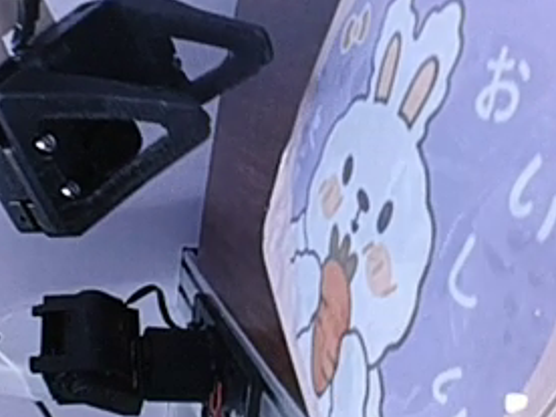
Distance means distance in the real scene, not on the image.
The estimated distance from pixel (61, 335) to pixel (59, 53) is thirty centimetres.
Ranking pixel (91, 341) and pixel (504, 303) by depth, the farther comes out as pixel (91, 341).
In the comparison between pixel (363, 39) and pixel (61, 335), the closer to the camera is pixel (363, 39).
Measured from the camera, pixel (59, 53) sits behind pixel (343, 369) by seven centimetres.
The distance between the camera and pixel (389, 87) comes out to nineteen centimetres.
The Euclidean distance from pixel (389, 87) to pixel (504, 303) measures eight centimetres.
